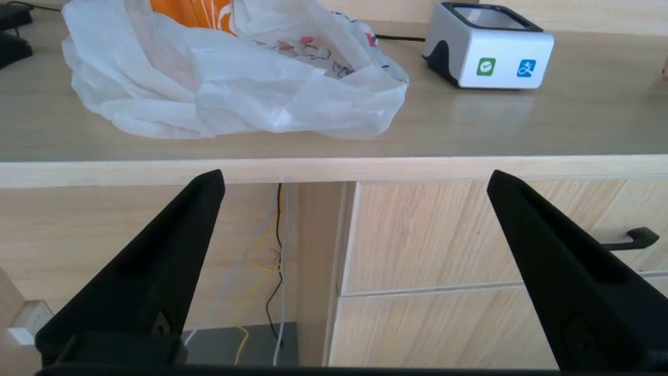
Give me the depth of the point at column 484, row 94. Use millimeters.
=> 351 millimeters
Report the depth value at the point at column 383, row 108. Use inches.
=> 6.9 inches
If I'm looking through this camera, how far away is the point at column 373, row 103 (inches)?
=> 6.9 inches
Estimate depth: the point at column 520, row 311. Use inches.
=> 15.7 inches
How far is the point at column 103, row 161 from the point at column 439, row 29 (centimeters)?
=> 36.6 centimeters
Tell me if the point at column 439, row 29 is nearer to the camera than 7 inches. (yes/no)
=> No
